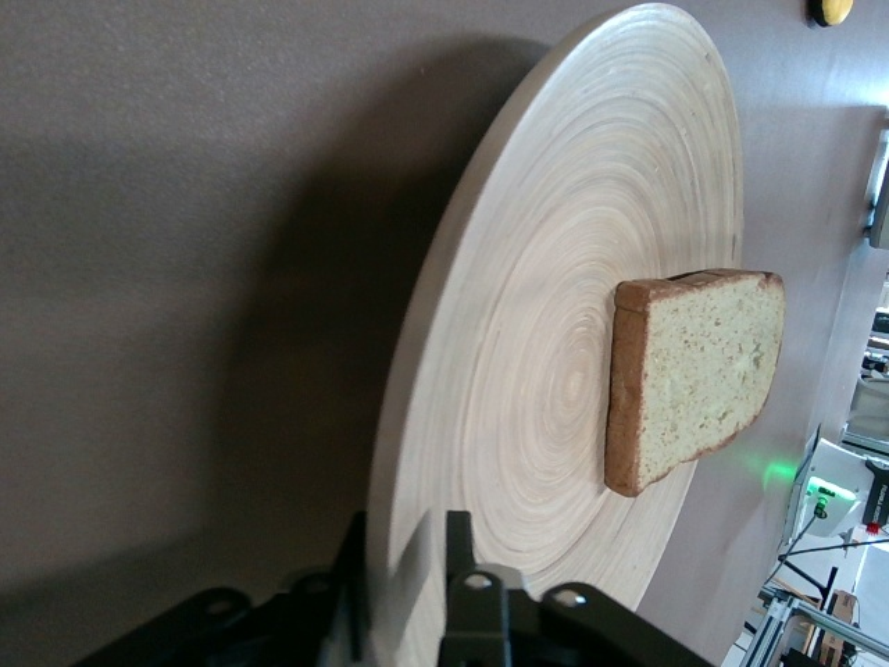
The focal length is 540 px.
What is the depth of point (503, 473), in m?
0.205
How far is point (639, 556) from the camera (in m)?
0.327
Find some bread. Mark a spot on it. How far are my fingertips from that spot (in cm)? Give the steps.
Where the fingertips would meet: at (415, 543), depth ≈ 16.4 cm
Bread: at (693, 377), depth ≈ 28.4 cm
Forward = object depth - fingertip depth = 28.4 - 16.4 = 12.0 cm
Right of the fingertips ≈ 14.0 cm
Down from the fingertips ≈ -4.2 cm
Straight-line distance = √(forward² + right² + down²) = √(12.0² + 14.0² + (-4.2)²) = 18.9 cm
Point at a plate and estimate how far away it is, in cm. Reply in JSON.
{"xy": [556, 349], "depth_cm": 22.1}
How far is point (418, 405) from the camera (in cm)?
11.4
